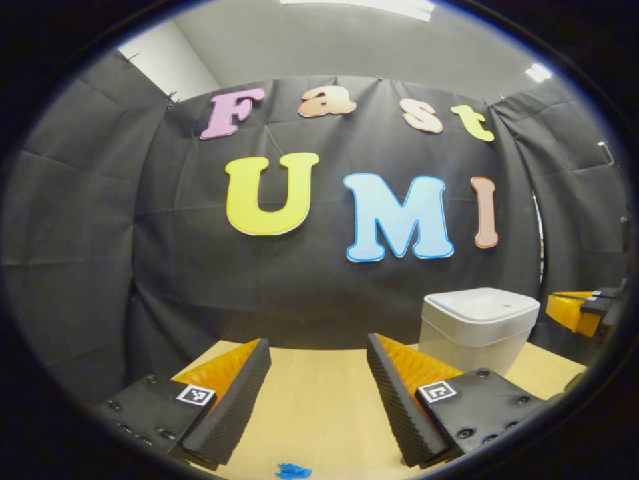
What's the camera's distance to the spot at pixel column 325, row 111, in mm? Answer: 789 mm.
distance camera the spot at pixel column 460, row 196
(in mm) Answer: 732 mm.
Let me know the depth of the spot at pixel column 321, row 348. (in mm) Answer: 692 mm.
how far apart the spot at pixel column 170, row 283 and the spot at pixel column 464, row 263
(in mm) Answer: 1203 mm.
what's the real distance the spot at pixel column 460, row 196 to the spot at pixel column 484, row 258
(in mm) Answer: 319 mm.
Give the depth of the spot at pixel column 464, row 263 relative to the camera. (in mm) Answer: 710 mm.
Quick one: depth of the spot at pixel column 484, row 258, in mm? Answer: 713 mm.
